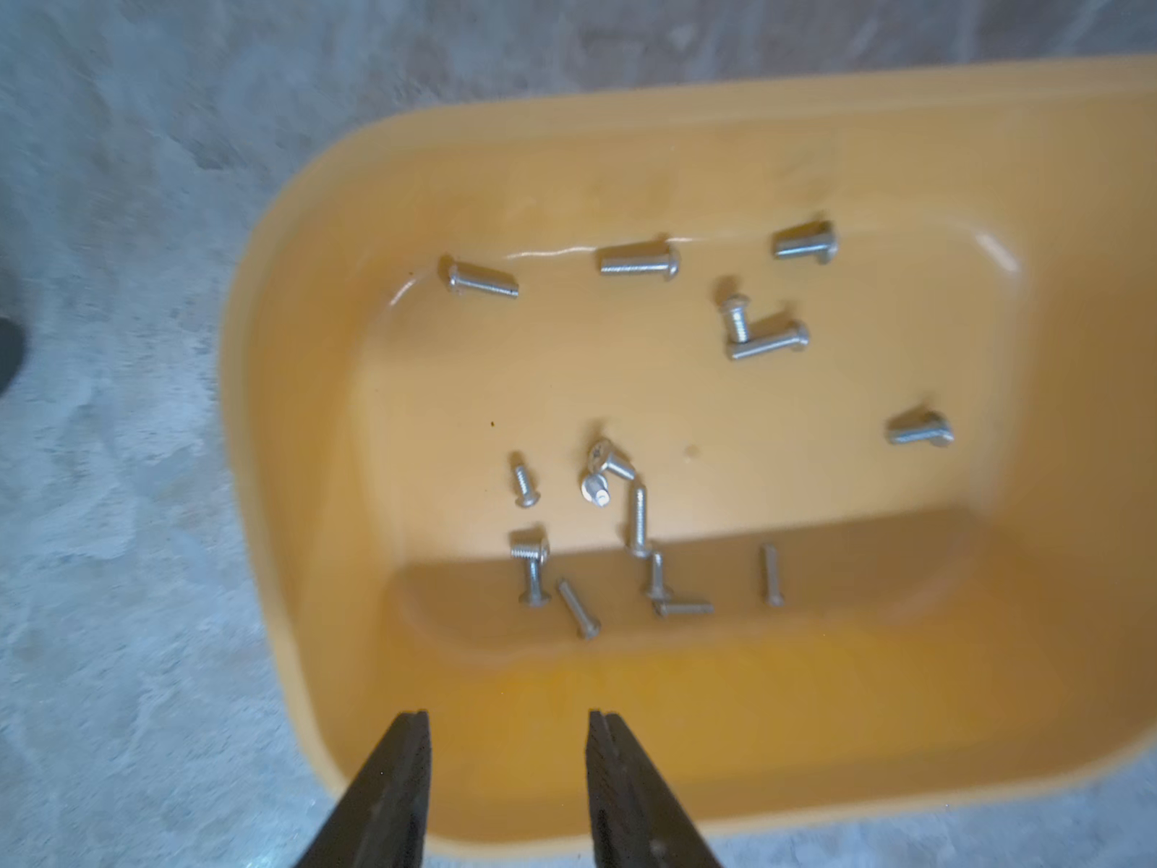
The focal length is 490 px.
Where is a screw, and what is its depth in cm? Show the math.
Pixel: (590, 628)
Endpoints: (557, 585), (595, 636)
Size in the image = sqrt((595 - 557)^2 + (636 - 585)^2) = 64 px
Real size ≈ 2.3 cm
Distance from the camera = focal length * real size / size in the image = 490 * 2.3 / 64 = 17.6 cm
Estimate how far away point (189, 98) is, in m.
0.13
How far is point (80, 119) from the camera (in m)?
0.13
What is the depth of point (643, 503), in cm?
16.6
